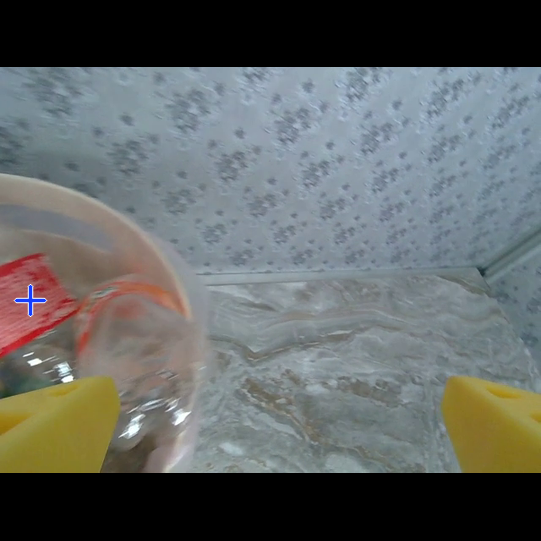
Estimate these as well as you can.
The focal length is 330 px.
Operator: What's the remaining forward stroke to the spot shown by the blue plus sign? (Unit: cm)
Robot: The spot shown by the blue plus sign: 10.3 centimeters.
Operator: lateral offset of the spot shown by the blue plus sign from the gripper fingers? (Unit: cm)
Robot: I'd say 15.2 centimeters to the left.
